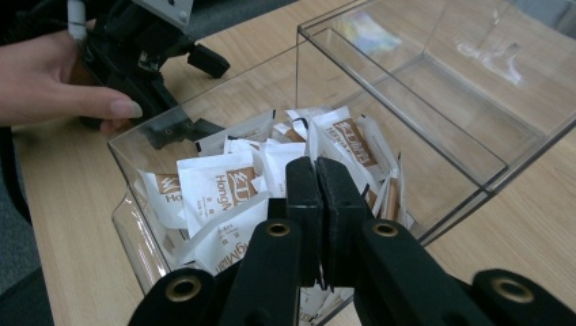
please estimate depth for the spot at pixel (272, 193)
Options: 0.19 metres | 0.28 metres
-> 0.19 metres
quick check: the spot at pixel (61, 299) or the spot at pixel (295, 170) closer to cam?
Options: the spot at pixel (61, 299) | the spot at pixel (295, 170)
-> the spot at pixel (295, 170)
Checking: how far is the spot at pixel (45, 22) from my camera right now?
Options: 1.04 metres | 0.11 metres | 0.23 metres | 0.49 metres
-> 0.23 metres
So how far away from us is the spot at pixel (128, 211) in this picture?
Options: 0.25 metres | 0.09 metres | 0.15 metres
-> 0.15 metres
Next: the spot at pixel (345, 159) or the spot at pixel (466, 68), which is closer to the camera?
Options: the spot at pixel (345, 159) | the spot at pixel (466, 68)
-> the spot at pixel (345, 159)
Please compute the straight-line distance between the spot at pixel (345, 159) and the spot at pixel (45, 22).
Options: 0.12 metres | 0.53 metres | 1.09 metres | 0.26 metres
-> 0.26 metres
